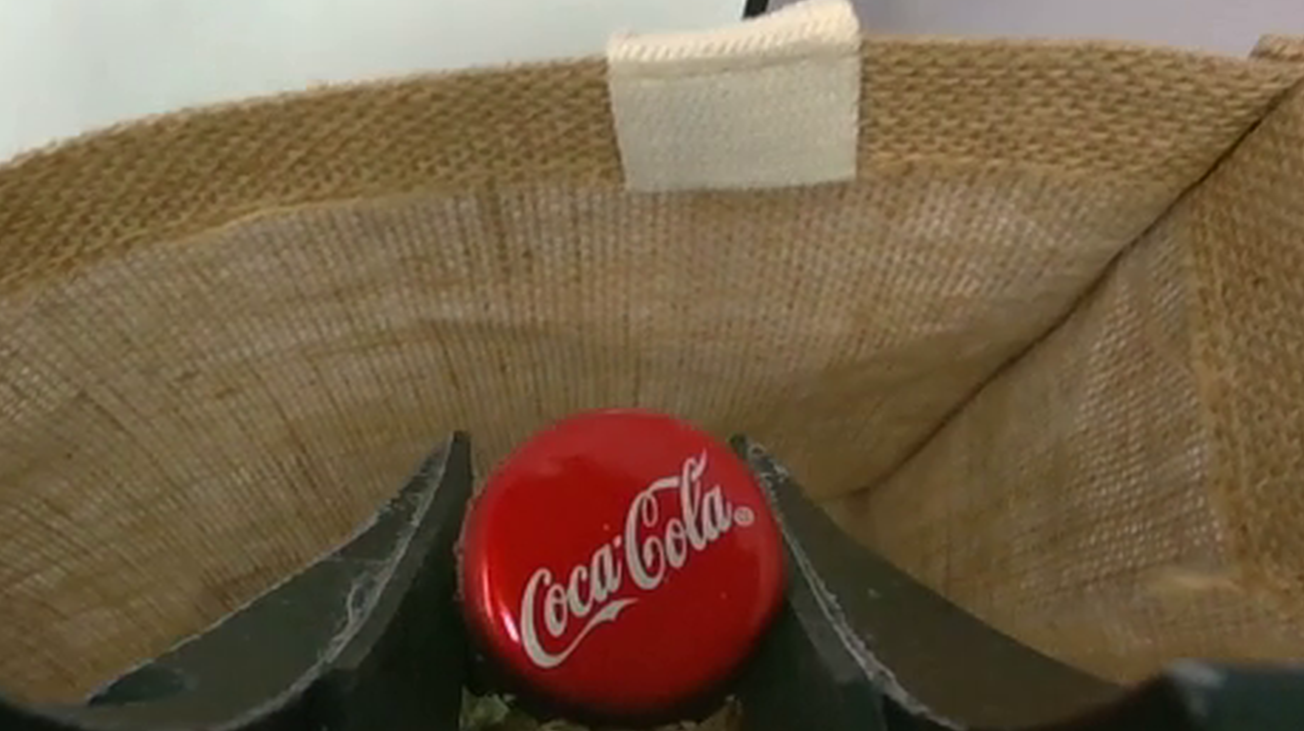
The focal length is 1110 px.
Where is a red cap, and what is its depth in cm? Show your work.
Position in the image: (619, 551)
Opposite edges: (500, 664), (745, 466)
Size in pixels = sqrt((745 - 500)**2 + (664 - 466)**2) = 315 px
True size ~ 3.1 cm
Depth = focal length * true size / size in pixels = 1110 * 3.1 / 315 = 10.9 cm
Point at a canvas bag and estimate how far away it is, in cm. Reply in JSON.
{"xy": [1024, 296], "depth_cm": 21.3}
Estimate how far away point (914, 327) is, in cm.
22.7
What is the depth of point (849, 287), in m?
0.214
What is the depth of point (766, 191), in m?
0.189
